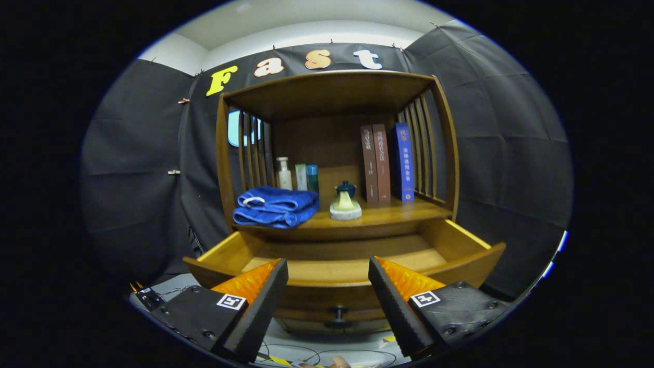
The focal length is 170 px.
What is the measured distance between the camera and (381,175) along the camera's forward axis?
0.499 metres

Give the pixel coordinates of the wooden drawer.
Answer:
[462,266]

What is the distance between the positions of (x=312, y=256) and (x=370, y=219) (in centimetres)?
19.2

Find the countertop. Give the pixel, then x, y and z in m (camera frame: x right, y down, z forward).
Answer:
[392,213], at (0.155, 0.080, 0.374)

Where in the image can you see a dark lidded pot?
(346, 188)

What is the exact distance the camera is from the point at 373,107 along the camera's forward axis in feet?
1.762

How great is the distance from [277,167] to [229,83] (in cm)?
106.0

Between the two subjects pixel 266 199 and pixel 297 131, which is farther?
pixel 297 131

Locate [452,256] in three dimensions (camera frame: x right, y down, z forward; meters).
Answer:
(0.275, 0.179, 0.265)

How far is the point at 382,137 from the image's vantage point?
0.484 metres

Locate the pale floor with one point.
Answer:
(324, 352)

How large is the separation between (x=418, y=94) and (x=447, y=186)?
1.038 ft

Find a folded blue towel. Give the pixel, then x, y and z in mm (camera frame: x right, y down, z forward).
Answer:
(274,206), at (-117, 58, 367)

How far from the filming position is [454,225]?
28.3 centimetres

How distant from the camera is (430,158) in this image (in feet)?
1.346

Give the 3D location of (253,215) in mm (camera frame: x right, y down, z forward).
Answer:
(-165, 79, 354)

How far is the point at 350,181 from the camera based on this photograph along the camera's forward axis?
2.193 feet

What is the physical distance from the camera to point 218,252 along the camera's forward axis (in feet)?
0.886

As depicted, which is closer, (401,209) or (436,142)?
(401,209)

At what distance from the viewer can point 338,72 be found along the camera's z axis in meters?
0.299

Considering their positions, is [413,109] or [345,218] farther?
[413,109]

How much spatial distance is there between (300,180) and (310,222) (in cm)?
25.4
